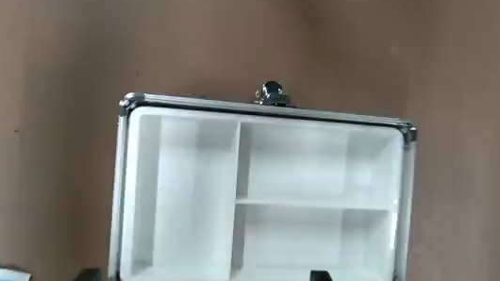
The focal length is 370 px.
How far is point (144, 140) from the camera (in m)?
0.30
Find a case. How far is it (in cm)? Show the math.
Location: (241, 197)
Edges: (112, 230), (409, 229)
Span in the image = √((409 − 112)² + (230 − 229)²) = 297 px
True span ≈ 25.1 cm
Distance = focal length × true span ÷ span in the image = 370 × 25.1 ÷ 297 = 31.3 cm
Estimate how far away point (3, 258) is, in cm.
37.7
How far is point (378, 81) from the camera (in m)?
0.44
